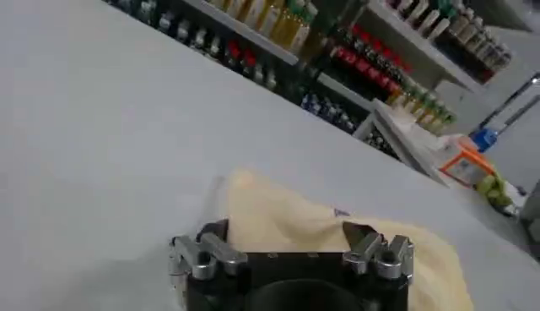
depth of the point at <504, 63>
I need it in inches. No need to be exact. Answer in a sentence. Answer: It's roughly 55 inches from the lens.
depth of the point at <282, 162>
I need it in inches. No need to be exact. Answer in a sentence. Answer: It's roughly 14 inches from the lens.
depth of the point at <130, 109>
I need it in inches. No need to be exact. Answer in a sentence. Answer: It's roughly 11 inches from the lens.
